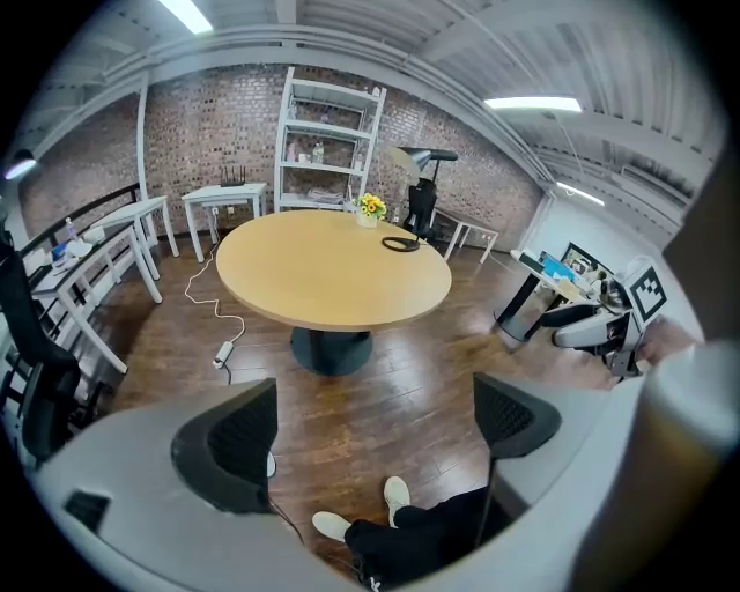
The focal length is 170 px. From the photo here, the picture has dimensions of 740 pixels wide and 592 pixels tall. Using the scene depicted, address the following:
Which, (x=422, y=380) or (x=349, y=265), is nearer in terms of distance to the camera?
(x=349, y=265)

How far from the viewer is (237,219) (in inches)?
99.20

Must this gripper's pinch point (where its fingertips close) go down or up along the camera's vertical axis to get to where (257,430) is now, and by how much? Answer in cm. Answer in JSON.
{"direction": "down", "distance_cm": 2.1}

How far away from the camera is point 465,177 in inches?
140.23

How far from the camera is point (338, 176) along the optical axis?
2.632 meters

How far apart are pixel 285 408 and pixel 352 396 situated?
1.431ft

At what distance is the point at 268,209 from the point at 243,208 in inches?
19.43

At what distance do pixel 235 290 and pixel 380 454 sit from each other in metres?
1.133

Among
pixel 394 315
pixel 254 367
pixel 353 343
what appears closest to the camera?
pixel 394 315

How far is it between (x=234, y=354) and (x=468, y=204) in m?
5.512

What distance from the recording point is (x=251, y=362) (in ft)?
3.397

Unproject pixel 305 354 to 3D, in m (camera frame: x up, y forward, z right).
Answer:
(-0.456, 1.193, -0.498)

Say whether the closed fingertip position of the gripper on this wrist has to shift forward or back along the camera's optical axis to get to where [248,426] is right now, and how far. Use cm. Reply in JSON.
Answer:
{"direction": "back", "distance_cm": 4.8}

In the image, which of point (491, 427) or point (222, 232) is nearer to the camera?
point (491, 427)

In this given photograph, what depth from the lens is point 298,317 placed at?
43.4cm

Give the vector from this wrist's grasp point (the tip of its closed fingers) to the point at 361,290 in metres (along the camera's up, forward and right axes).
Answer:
(0.059, 0.468, -0.049)

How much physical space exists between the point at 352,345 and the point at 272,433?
1.308 meters

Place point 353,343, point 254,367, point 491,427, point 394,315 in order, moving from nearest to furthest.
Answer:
point 491,427 → point 394,315 → point 254,367 → point 353,343

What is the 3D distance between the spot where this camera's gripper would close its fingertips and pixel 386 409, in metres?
1.184

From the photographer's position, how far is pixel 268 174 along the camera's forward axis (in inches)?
88.16

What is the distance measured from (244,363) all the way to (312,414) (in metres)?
0.598

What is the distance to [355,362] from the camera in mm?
1237

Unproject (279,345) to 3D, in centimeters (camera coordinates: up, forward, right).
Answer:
(-40.1, 120.0, -71.7)

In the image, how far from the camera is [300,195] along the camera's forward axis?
7.796 ft

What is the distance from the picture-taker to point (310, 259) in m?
0.653

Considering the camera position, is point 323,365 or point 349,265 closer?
point 349,265

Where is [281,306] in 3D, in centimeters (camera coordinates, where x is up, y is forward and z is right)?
(-4.0, 44.3, -25.2)
